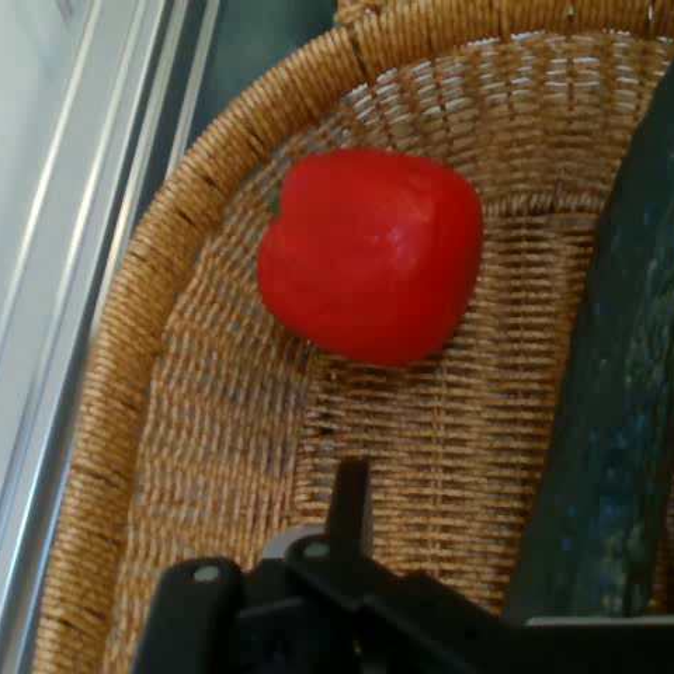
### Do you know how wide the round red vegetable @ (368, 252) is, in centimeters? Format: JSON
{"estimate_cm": 6.9}

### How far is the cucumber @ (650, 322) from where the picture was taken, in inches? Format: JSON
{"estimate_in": 8.8}

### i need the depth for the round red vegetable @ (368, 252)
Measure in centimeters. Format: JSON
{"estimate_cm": 25.7}

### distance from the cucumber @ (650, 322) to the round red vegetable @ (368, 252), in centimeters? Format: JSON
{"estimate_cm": 8.5}

